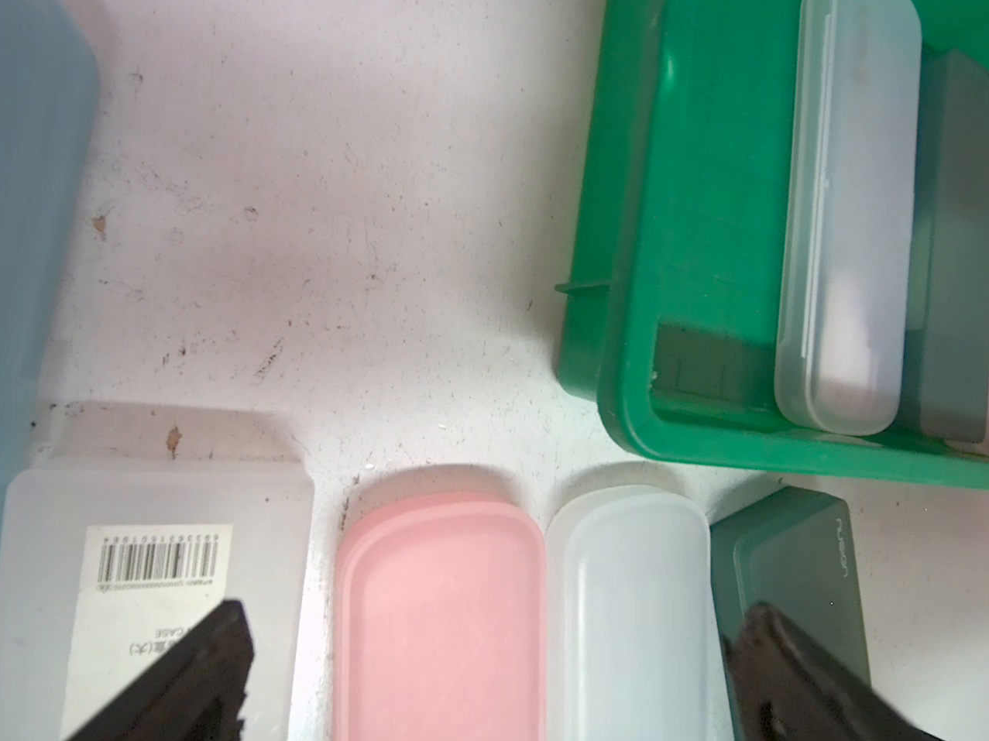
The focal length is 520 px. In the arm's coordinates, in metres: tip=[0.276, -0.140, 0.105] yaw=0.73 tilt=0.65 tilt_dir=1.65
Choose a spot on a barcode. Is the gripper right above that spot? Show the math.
Barcode: at (134, 560)
Going straight down, the gripper lands at: (385, 511)
Error right in the image: about -0.067 m
Error up in the image: about -0.002 m
Image right, in the arm's axes = (cos(yaw), sin(yaw)) = (cos(0.73), sin(0.73)) = (0.745, 0.667)
Image up, in the arm's axes = (-sin(yaw), cos(yaw)) = (-0.667, 0.745)
Move = error right * image right + error up * image up = -0.067 * (0.745, 0.667) + (-0.002) * (-0.667, 0.745) = (-0.049, -0.046) m
New position = tip + move = (0.276, -0.140) + (-0.049, -0.046) = (0.227, -0.186) m
Distance to move = sqrt((-0.049)^2 + (-0.046)^2) = 0.067 m
Lined up (within 0.02 m)? 0.067 >= 0.02, so no
